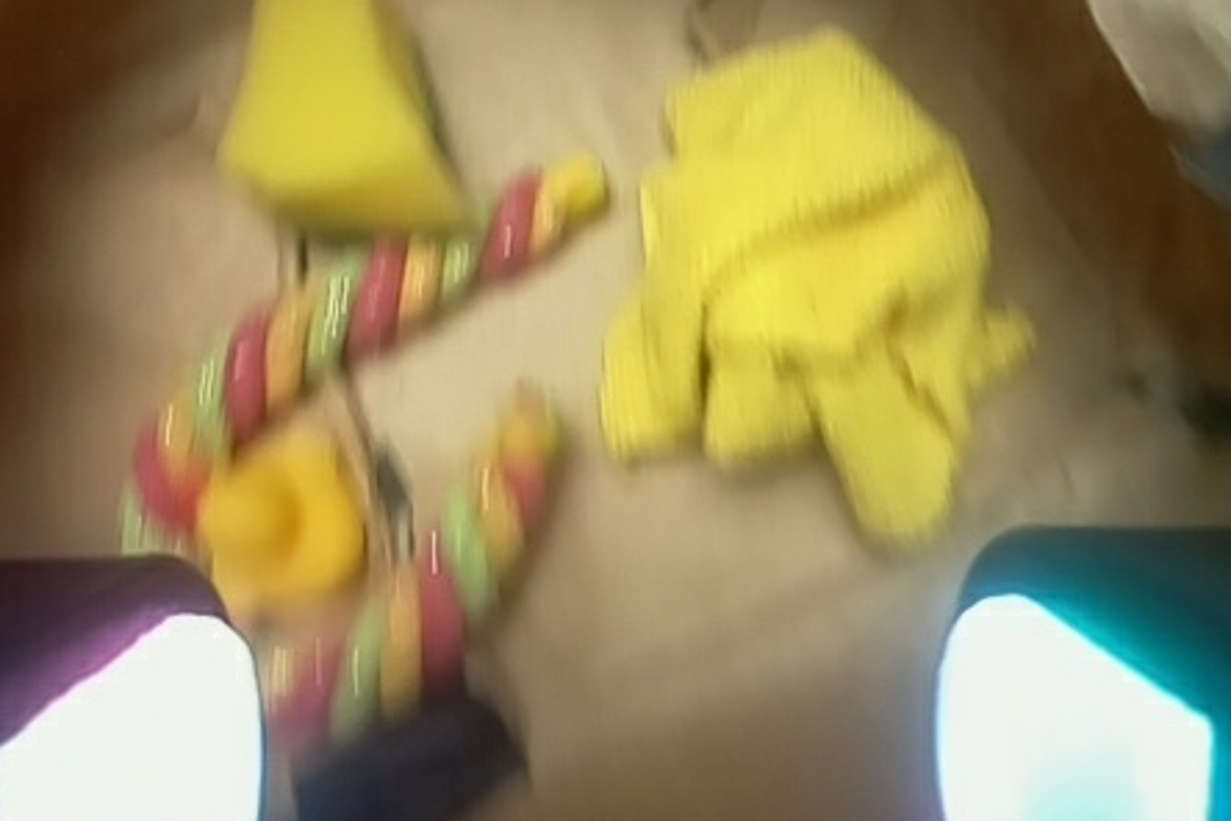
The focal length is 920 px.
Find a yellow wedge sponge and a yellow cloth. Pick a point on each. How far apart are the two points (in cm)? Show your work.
Yellow wedge sponge: pixel (331, 123), depth ~ 17.5 cm
Yellow cloth: pixel (808, 309), depth ~ 15.7 cm
Offset in the image plane ~ 9.4 cm
Depth offset = 17.5 - 15.7 = 1.8 cm
Distance = sqrt(offset in the image plane**2 + depth offset**2) = sqrt(9.4**2 + 1.8**2) = 9.6 cm
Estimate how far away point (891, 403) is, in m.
0.16
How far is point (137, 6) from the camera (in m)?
0.20
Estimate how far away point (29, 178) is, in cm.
21.0
